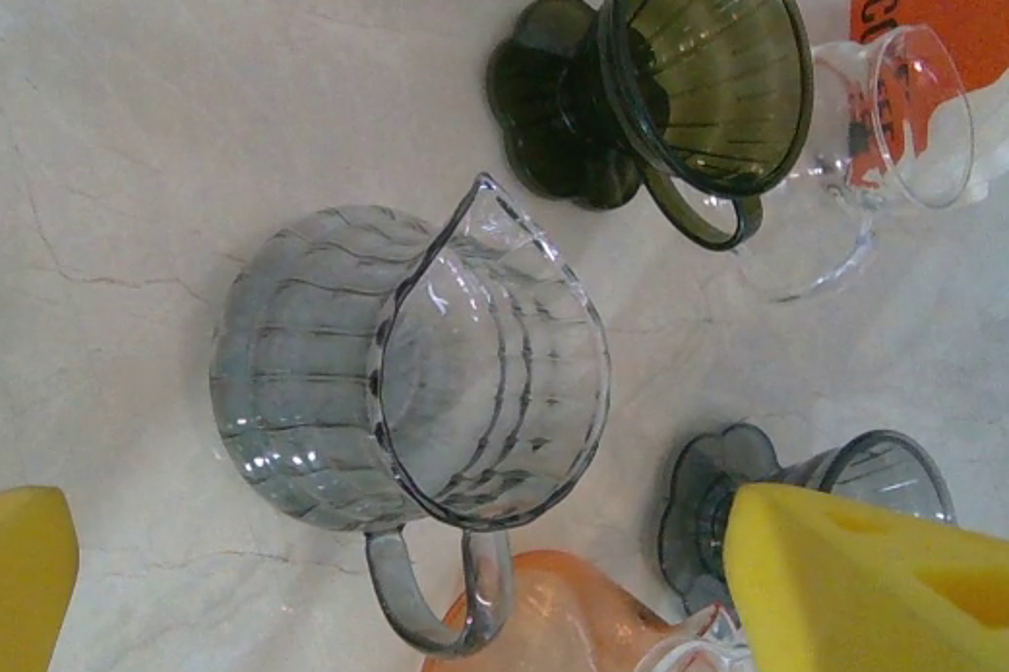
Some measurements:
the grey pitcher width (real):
4.6 inches
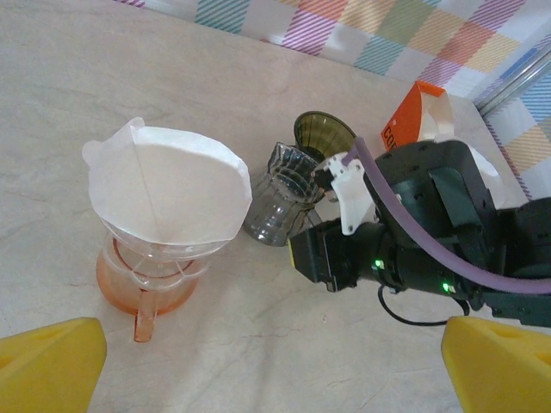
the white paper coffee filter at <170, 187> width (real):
4.2 inches
